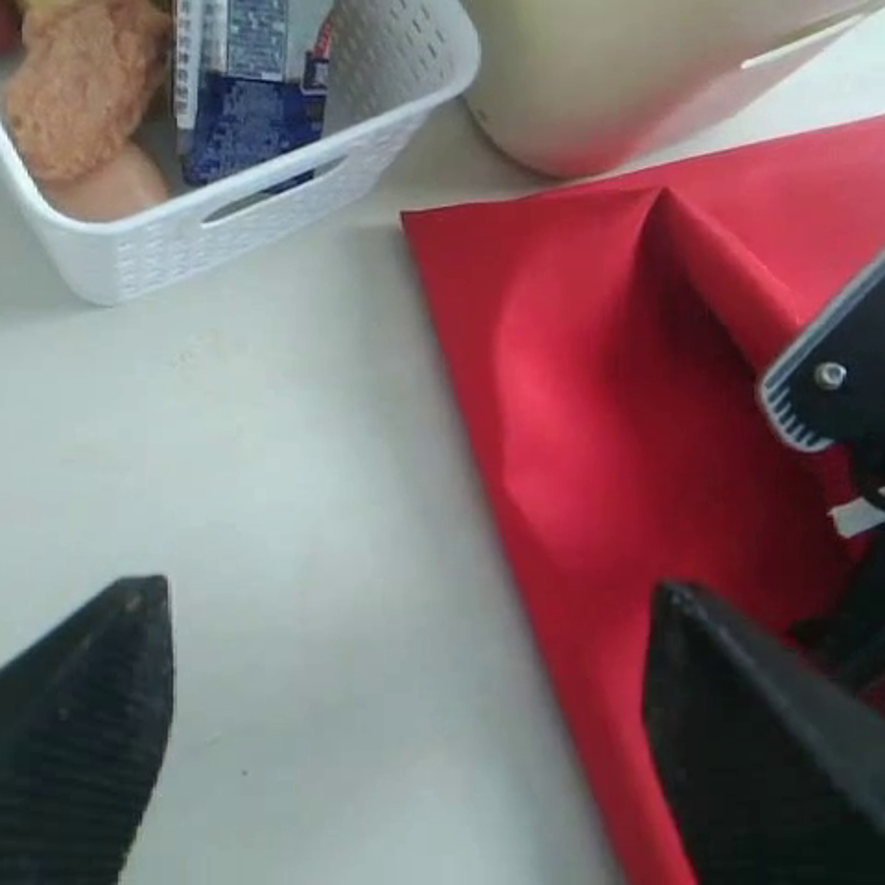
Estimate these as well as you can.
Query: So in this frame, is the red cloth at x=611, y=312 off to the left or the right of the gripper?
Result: Right
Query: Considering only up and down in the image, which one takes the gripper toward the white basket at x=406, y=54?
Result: Up
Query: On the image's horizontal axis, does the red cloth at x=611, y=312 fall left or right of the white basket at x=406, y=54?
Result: Right
